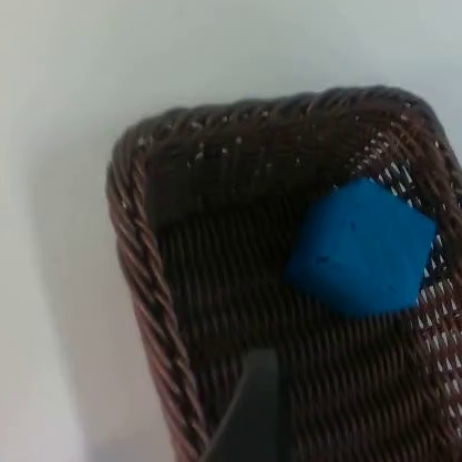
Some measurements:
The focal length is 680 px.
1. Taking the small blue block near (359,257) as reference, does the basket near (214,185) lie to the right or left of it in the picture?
left
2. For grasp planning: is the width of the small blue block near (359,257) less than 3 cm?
no
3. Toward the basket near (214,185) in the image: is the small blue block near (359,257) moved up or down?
up
